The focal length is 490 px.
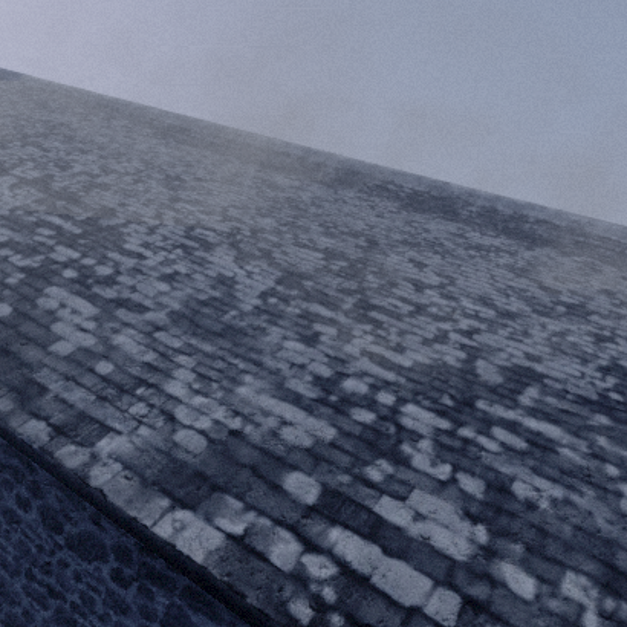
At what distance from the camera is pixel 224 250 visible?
25.7 ft

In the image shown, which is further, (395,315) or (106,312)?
(395,315)

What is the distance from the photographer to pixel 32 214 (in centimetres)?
804

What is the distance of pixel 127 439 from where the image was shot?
4426mm

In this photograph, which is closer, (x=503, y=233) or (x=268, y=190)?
(x=503, y=233)

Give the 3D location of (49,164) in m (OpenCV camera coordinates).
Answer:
(-5.48, -3.05, 9.99)

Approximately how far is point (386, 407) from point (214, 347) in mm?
2102

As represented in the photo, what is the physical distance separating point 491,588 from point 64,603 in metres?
3.64

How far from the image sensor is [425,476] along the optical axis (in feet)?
14.6

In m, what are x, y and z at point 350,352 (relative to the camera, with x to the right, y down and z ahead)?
(0.43, 0.49, 5.94)

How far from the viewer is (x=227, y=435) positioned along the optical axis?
181 inches

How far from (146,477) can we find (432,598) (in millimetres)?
2516

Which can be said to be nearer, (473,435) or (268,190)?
(473,435)

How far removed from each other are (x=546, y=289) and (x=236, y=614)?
21.2 feet

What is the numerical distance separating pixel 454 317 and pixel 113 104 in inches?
469

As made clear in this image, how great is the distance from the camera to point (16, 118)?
1230 centimetres

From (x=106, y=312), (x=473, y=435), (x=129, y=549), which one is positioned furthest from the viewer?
(x=106, y=312)

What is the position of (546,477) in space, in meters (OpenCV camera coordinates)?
(2.14, 1.54, 4.61)

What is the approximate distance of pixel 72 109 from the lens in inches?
532

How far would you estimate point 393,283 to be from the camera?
7.49m

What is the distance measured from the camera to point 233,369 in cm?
544

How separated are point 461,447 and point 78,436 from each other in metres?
3.69

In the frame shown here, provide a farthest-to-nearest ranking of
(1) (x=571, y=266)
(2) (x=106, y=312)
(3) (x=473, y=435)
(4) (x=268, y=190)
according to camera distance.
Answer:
(4) (x=268, y=190), (1) (x=571, y=266), (2) (x=106, y=312), (3) (x=473, y=435)
